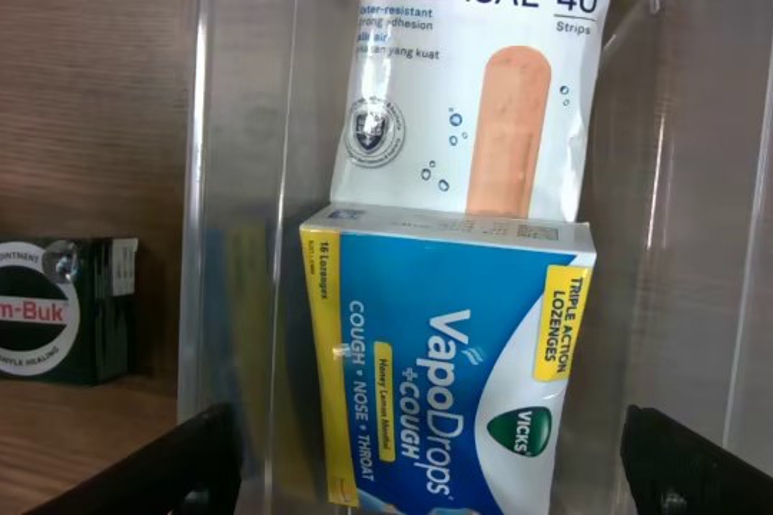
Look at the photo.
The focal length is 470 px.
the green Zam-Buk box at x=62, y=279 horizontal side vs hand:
Left.
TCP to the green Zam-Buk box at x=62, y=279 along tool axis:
9 centimeters.
